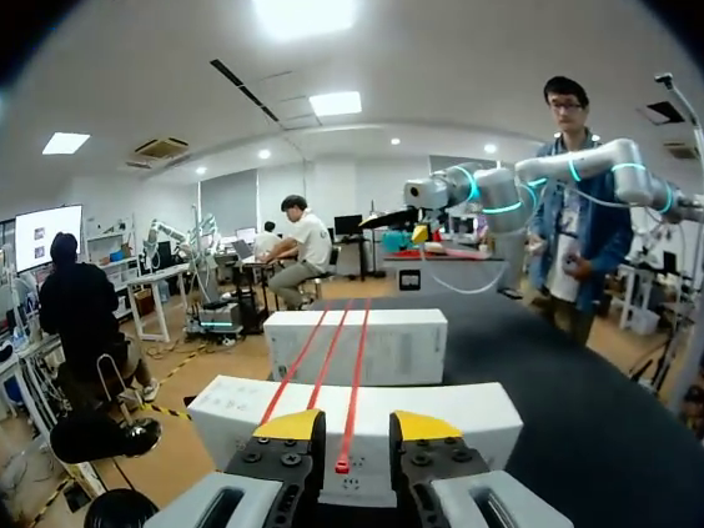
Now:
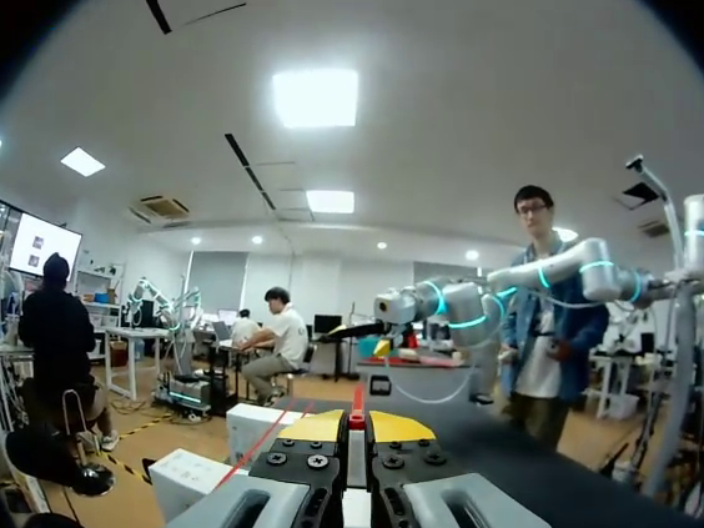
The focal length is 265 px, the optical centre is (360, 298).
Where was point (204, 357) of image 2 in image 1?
[229, 280]
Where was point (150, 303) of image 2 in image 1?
[166, 243]
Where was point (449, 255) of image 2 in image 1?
[468, 148]
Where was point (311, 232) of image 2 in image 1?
[320, 137]
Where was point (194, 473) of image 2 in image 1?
[238, 401]
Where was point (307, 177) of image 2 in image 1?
[308, 84]
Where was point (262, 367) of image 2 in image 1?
[288, 277]
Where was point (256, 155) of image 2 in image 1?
[248, 73]
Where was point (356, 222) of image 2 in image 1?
[366, 121]
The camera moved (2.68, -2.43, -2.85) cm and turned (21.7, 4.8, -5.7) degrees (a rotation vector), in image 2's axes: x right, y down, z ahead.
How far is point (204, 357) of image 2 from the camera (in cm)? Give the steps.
In image 1: (229, 280)
Lens distortion: too large to triangulate
Depth by eye ≈ 446.8 cm
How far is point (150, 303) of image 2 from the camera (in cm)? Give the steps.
In image 1: (166, 243)
Lens distortion: too large to triangulate
Depth by eye ≈ 355.1 cm
